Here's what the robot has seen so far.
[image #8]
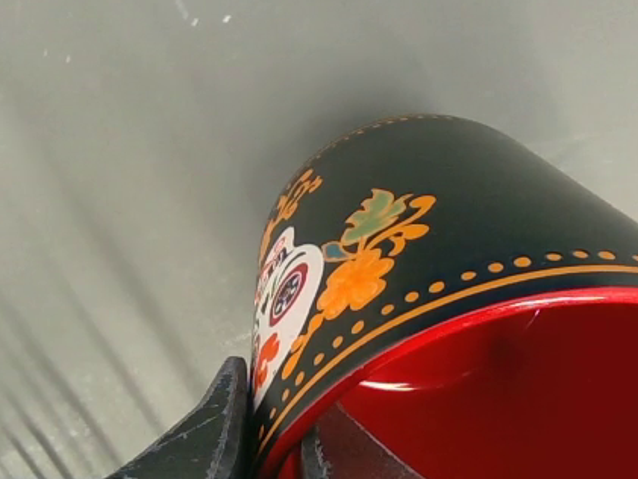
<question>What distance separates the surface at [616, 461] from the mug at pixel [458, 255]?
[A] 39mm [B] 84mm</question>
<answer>[B] 84mm</answer>
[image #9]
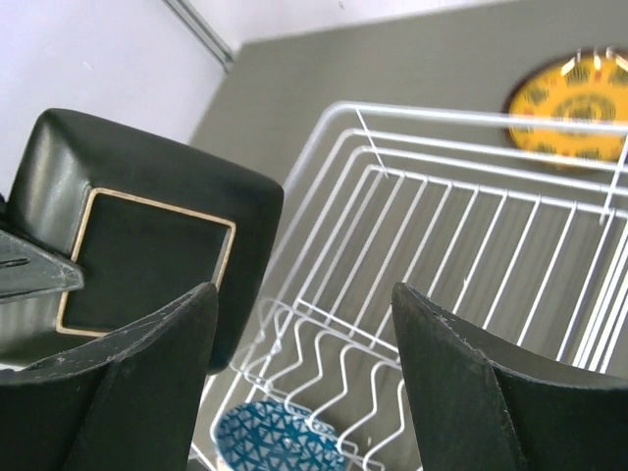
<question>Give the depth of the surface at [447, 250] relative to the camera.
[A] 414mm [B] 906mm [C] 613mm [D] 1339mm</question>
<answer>[A] 414mm</answer>
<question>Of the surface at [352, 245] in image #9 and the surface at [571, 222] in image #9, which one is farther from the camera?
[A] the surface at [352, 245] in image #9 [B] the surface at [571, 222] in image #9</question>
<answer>[A] the surface at [352, 245] in image #9</answer>
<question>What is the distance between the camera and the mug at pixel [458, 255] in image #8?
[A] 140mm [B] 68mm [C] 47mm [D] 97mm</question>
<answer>[D] 97mm</answer>
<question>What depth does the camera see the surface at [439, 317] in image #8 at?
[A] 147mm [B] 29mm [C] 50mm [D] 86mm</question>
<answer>[D] 86mm</answer>
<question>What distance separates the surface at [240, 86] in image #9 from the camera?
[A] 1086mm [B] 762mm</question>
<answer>[B] 762mm</answer>
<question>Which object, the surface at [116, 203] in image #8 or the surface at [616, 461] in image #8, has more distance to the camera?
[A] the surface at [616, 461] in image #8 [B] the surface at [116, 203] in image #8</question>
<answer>[B] the surface at [116, 203] in image #8</answer>
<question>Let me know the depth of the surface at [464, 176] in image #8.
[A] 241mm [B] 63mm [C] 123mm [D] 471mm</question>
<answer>[C] 123mm</answer>
